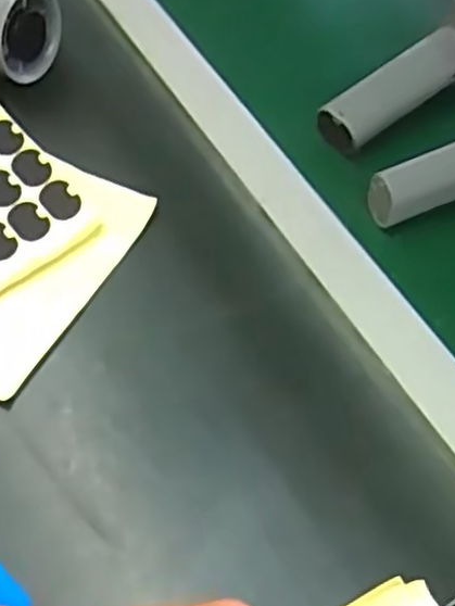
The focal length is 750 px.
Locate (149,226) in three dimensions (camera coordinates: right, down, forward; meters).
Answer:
(-0.045, -0.044, 0.439)

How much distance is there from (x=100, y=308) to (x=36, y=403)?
0.212ft

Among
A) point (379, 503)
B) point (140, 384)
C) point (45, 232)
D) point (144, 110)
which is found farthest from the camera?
point (144, 110)

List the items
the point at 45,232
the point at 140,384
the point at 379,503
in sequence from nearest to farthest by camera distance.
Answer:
1. the point at 379,503
2. the point at 140,384
3. the point at 45,232

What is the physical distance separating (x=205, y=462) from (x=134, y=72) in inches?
10.81

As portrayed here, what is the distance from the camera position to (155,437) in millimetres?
371

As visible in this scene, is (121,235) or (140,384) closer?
(140,384)

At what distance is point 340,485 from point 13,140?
28.5 centimetres

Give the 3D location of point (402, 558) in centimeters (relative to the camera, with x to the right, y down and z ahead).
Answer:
(8.0, 11.6, 33.4)

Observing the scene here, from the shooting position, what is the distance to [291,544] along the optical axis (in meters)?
0.345

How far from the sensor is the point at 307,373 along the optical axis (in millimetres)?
382

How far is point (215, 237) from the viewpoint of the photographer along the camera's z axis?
1.406ft

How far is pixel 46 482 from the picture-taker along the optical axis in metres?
0.353

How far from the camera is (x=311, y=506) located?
353 mm

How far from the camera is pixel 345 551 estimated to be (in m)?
0.340

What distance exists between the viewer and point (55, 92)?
50.4 cm

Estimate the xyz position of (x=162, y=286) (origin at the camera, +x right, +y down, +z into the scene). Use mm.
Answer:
(-36, -9, 419)

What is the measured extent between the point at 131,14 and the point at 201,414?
12.25 inches

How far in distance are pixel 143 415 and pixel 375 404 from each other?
11.7 cm

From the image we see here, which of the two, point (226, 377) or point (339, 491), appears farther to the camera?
point (226, 377)

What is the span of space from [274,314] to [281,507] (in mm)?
103

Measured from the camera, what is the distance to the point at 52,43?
1.661ft

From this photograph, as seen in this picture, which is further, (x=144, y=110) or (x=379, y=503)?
(x=144, y=110)
